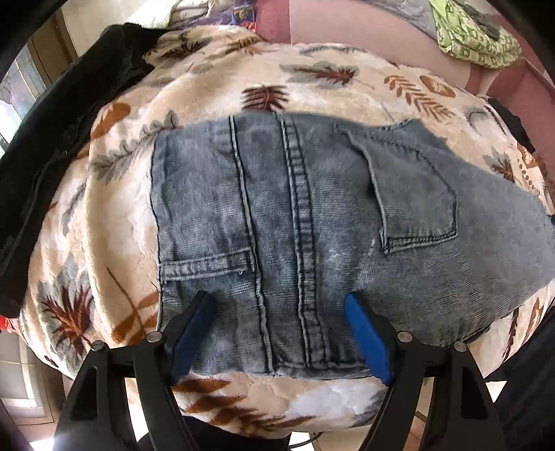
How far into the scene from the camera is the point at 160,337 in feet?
0.222

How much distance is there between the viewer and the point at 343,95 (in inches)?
9.40

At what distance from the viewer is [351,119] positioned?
0.216 metres

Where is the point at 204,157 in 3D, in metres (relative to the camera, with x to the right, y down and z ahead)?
(-0.049, -0.055, 0.131)

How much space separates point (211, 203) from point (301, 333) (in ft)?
0.304

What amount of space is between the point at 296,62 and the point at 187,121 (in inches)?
9.77

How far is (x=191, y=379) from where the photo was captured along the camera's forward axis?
11.3 cm

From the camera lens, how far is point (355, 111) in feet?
0.731

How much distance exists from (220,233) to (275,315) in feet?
0.184

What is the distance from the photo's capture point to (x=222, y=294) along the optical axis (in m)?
0.116

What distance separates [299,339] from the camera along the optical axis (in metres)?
0.106

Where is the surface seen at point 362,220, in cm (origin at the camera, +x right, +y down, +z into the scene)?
(5.1, -1.0, 12.0)

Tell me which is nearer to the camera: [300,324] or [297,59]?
[300,324]

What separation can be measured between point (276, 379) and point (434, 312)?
0.118 meters

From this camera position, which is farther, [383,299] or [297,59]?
[297,59]

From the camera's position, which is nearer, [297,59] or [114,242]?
[114,242]

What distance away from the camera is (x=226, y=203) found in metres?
0.123
